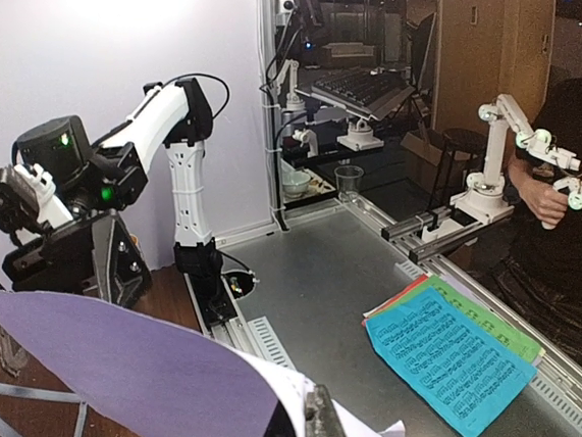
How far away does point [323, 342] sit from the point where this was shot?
60.5 cm or so.
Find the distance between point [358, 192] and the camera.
It's 105.0 cm away.
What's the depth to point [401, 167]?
It's about 298.3 cm away.
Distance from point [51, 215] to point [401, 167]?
Straight line: 303.9 cm.
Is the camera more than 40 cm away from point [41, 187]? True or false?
false
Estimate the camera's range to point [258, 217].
Approximately 94.5 cm.
